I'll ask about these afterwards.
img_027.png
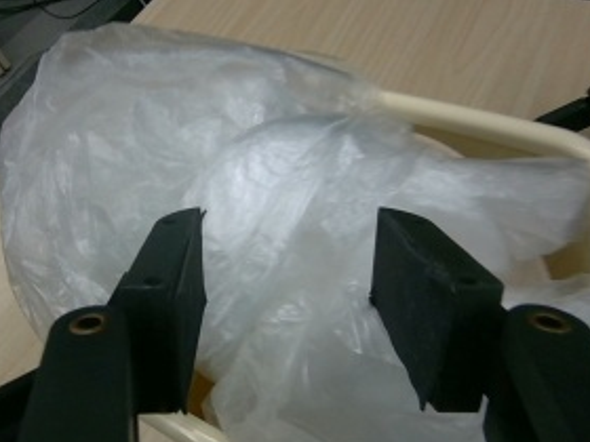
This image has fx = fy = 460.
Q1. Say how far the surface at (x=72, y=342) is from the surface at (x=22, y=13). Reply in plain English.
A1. Close to 80.0 inches.

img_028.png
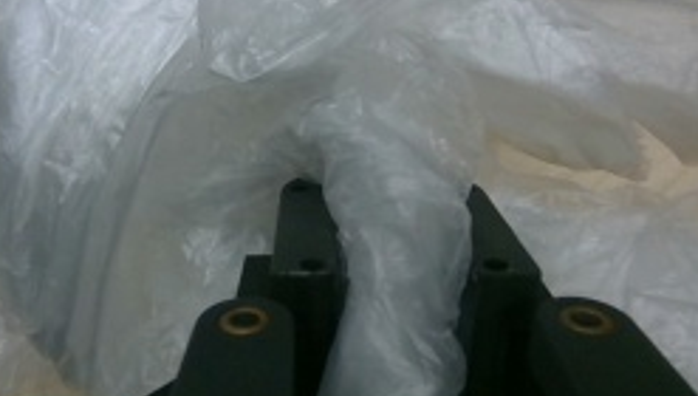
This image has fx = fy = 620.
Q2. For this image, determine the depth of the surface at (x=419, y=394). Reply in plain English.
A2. The depth is 2.9 inches.

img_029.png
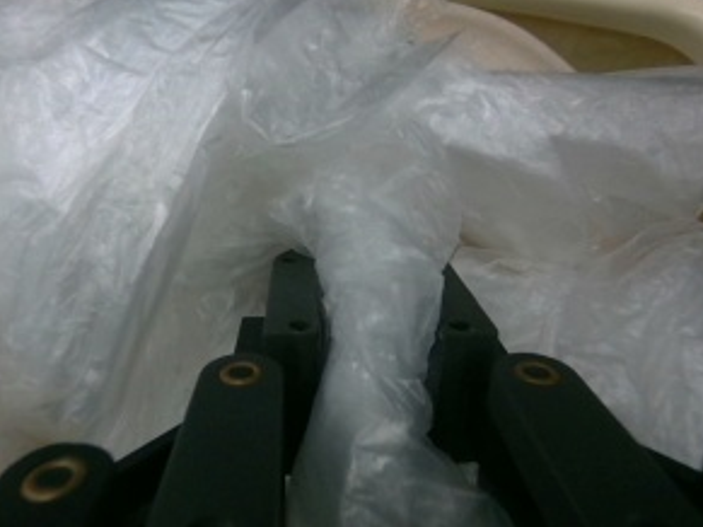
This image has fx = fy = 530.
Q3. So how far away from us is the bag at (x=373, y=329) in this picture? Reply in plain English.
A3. Roughly 3.3 inches.

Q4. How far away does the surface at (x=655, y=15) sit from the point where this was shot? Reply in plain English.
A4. Looks like 5.0 inches.

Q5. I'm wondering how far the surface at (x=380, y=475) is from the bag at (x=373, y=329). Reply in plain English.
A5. About 0.9 inches.

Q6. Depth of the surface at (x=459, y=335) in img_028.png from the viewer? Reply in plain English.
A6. The camera is 3.2 inches from the surface at (x=459, y=335) in img_028.png.

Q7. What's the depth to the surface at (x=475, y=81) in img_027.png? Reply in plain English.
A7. Looks like 15.7 inches.

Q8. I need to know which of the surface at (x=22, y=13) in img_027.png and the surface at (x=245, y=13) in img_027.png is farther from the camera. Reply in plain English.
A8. The surface at (x=22, y=13) in img_027.png sits farther back.

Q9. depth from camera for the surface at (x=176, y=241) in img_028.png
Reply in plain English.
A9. It's 4.7 inches away.

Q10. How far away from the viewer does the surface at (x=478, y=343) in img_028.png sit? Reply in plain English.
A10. Estimated at 3.1 inches.

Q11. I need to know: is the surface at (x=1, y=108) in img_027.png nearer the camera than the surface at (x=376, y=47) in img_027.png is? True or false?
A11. false

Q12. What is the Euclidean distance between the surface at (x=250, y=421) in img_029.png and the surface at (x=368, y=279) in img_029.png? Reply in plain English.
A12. My estimate is 1.4 inches.

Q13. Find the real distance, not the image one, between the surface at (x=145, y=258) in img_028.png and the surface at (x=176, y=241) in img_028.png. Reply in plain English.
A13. Looks like 0.3 inches.

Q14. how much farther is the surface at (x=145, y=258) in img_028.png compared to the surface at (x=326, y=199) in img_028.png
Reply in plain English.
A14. Something like 1.0 inches.

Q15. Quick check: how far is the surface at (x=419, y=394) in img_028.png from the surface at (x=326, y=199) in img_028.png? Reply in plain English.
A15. My estimate is 1.3 inches.

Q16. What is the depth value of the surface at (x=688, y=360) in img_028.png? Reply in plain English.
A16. Estimated at 5.1 inches.

